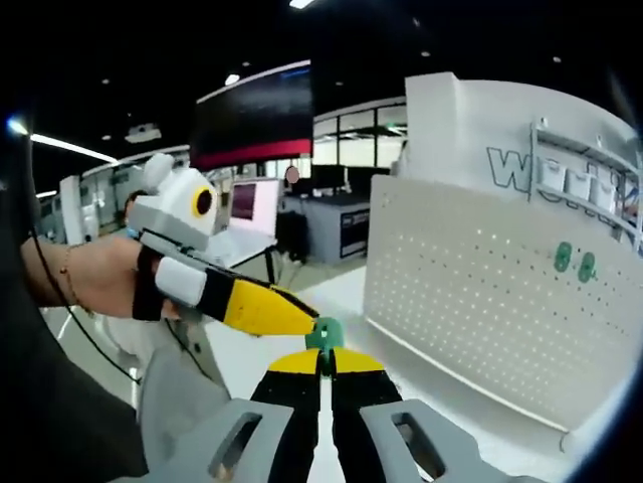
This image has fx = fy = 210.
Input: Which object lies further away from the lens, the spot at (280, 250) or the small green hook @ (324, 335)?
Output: the spot at (280, 250)
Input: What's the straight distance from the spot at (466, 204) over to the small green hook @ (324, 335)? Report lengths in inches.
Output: 11.8 inches
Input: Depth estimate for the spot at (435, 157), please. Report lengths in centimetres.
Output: 222.1 centimetres
